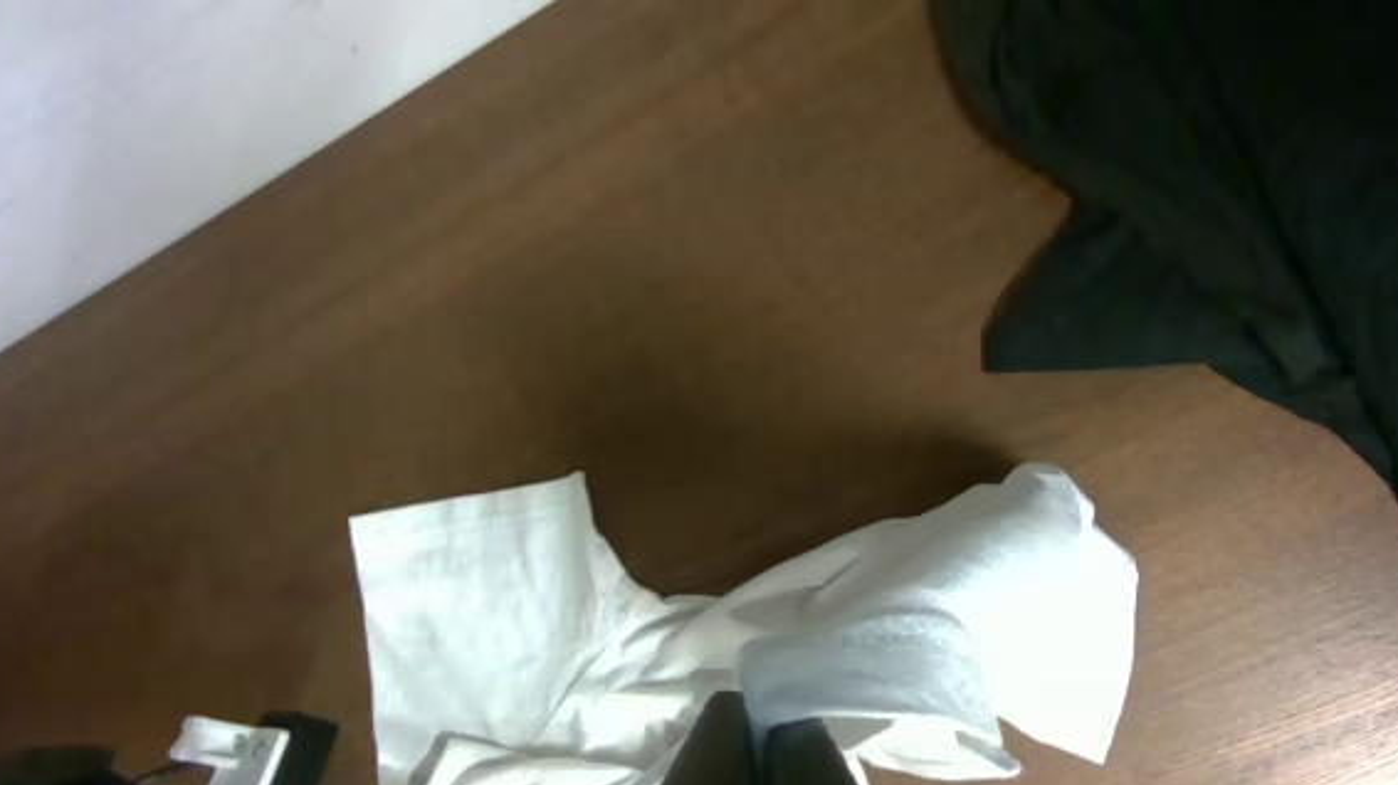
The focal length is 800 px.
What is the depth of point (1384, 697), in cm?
40.3
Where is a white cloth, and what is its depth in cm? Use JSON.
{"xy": [519, 630], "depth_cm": 50.2}
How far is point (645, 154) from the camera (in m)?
0.531
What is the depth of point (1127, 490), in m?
0.441
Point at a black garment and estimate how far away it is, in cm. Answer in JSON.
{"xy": [1293, 144], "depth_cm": 43.8}
